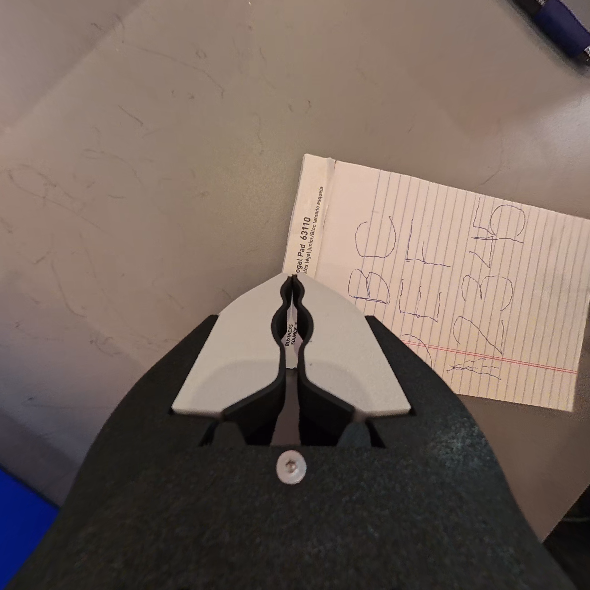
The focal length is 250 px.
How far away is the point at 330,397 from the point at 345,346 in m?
0.020

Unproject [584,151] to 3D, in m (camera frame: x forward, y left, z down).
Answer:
(0.169, -0.197, -0.098)

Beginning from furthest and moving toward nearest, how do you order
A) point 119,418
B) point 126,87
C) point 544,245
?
point 544,245, point 126,87, point 119,418

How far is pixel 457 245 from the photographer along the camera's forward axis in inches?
6.33

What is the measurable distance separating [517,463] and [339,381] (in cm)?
19.0

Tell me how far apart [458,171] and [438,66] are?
0.068m

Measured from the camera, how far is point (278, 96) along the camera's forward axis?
5.88 inches

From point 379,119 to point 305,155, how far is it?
53mm

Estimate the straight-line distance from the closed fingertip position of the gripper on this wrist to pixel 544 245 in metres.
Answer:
0.172

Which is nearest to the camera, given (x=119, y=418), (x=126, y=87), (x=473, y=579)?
(x=473, y=579)

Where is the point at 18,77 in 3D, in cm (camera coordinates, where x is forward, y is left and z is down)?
(13.5, 15.1, -11.9)

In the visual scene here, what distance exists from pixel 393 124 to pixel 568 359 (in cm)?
19.6

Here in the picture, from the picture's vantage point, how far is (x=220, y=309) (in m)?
0.148

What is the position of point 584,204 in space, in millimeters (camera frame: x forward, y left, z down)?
(169, -198, -62)

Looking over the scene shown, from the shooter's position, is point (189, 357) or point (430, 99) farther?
point (430, 99)

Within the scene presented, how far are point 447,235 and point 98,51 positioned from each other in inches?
9.14

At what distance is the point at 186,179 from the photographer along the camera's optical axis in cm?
14.5

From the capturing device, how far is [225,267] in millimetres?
148

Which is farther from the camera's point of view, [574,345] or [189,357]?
[574,345]

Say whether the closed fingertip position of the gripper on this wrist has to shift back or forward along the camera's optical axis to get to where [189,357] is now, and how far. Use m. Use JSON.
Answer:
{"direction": "back", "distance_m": 0.066}

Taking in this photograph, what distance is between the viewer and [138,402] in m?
0.065

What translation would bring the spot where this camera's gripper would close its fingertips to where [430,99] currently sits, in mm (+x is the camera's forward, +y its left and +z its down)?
(15, -88, -115)

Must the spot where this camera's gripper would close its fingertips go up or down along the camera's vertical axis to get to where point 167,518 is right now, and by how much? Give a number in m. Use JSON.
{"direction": "down", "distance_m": 0.048}

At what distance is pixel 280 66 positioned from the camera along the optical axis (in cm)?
14.9

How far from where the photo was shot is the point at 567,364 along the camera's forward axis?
169 mm

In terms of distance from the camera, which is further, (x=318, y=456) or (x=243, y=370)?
(x=243, y=370)

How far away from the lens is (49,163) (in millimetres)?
138
